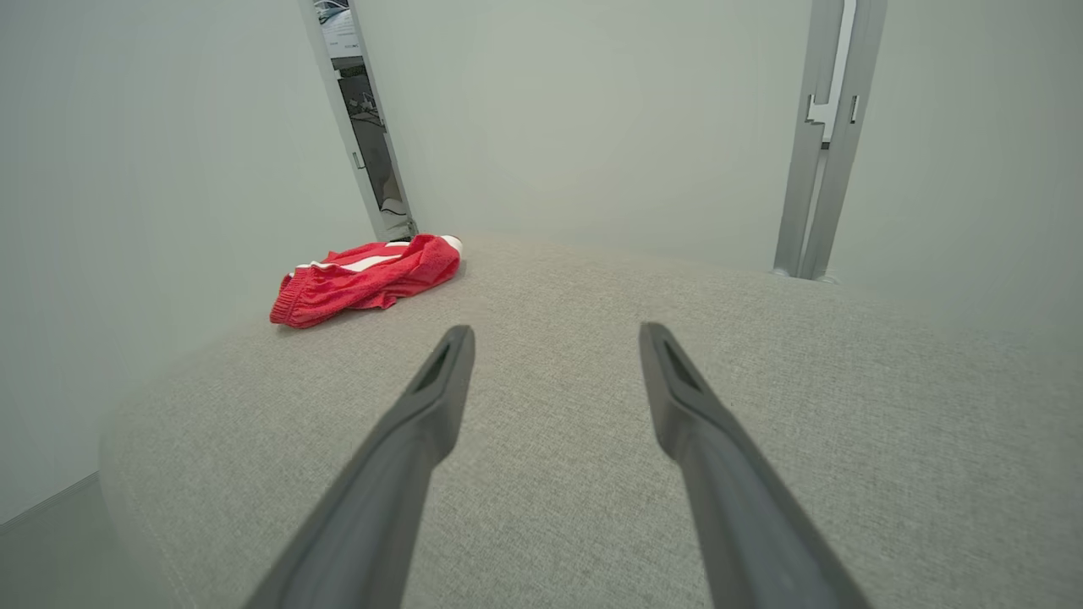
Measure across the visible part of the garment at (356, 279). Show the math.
True size ≈ 19.2 cm
Opposite edges: (276, 299), (460, 255)
Apparent size = √((460 - 276)² + (299 - 255)²) = 189 px
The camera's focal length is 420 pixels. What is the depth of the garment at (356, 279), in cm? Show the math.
Distance = focal length · true size / apparent size = 420 · 19.2 / 189 = 42.7 cm
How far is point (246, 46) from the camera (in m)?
0.724
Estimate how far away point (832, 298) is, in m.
0.367
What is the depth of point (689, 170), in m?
0.711
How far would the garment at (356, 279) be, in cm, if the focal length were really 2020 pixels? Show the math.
Distance = focal length · true size / apparent size = 2020 · 19.2 / 189 = 205.2 cm
